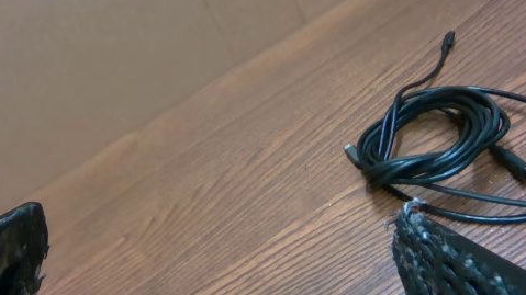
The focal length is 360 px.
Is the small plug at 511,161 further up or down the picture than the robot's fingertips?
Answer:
up
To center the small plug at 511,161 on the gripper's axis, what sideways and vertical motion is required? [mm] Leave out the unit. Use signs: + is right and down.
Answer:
(202, 77)
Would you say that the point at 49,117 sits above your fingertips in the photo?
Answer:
yes
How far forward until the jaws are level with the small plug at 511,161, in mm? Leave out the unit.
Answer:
133
